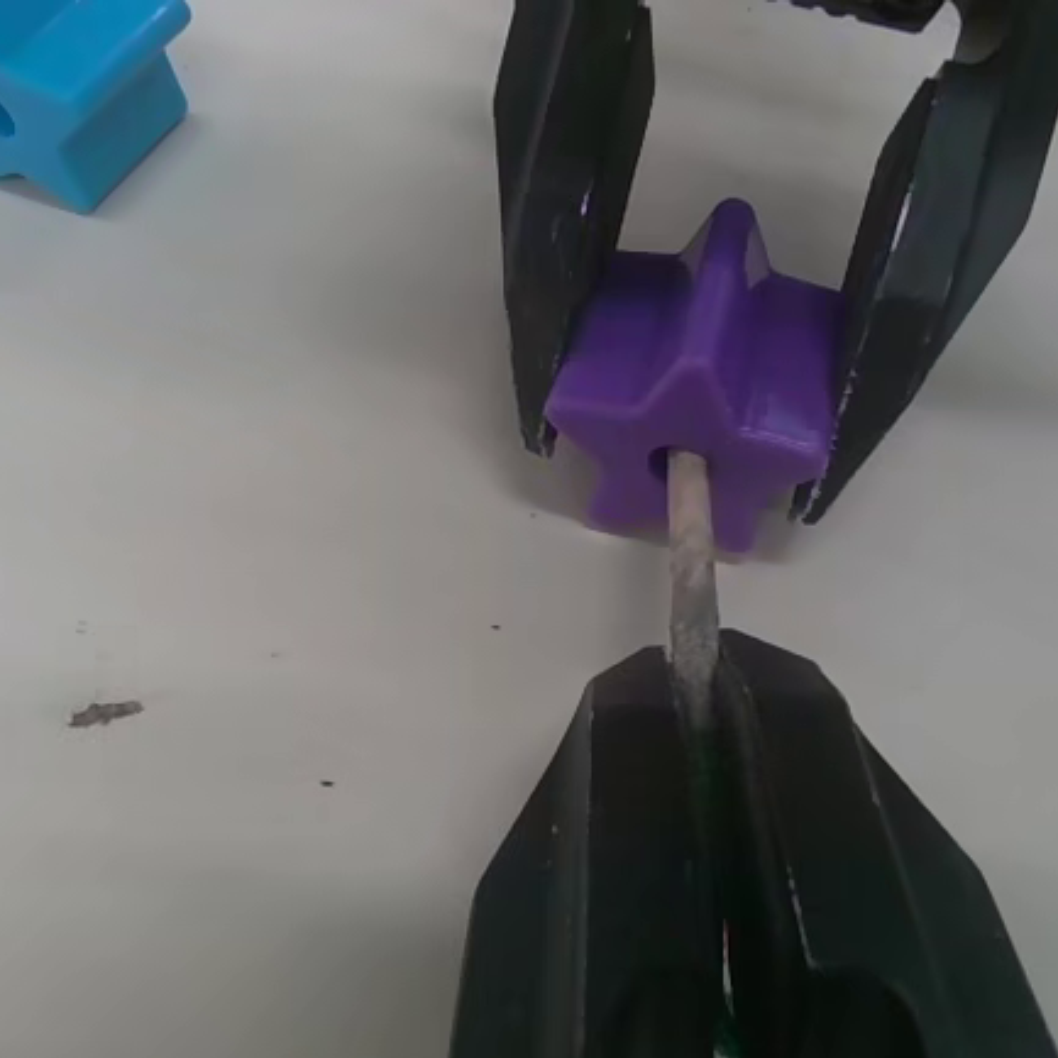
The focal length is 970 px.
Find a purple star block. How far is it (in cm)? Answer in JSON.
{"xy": [700, 353], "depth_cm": 10.0}
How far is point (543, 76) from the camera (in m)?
0.108
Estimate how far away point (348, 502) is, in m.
0.121
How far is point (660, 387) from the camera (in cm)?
10.3
